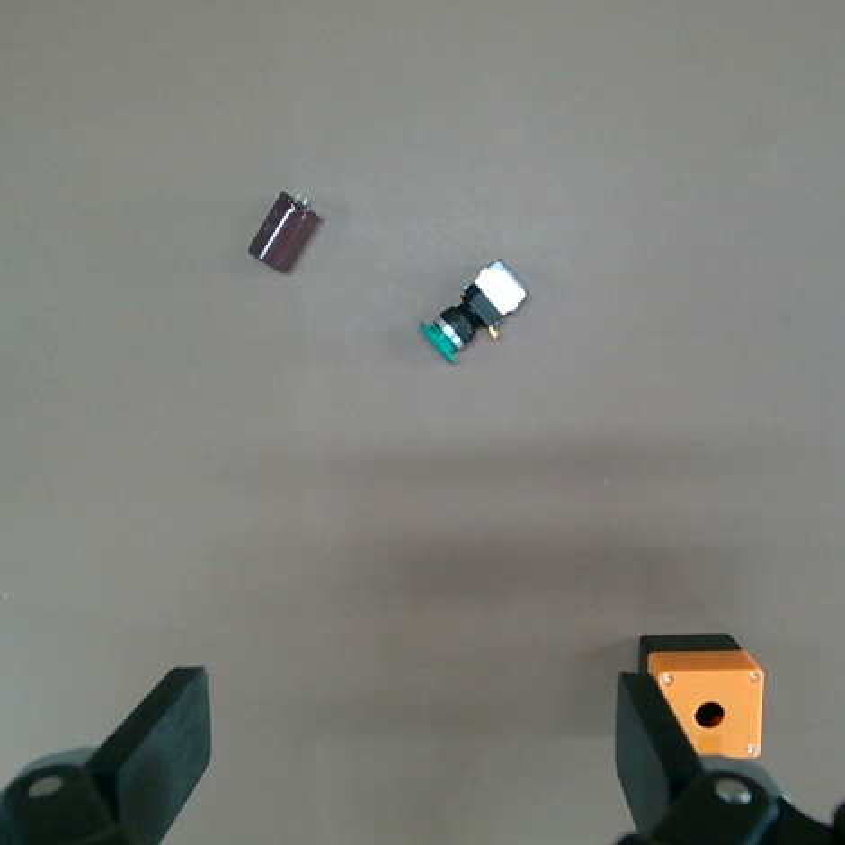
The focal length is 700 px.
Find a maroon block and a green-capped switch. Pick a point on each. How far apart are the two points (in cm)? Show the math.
Maroon block: pixel (284, 232), depth ≈ 50.2 cm
Green-capped switch: pixel (471, 313), depth ≈ 50.9 cm
Difference in the image plane ≈ 14.7 cm
Depth difference = 50.9 - 50.2 = 0.7 cm
Total distance = √(difference in the image plane² + depth difference²) = √(14.7² + 0.7²) = 14.7 cm
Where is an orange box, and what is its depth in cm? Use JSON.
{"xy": [707, 696], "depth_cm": 51.2}
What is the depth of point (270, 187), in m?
0.519
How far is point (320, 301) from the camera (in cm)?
53.1
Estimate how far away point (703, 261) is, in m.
0.520
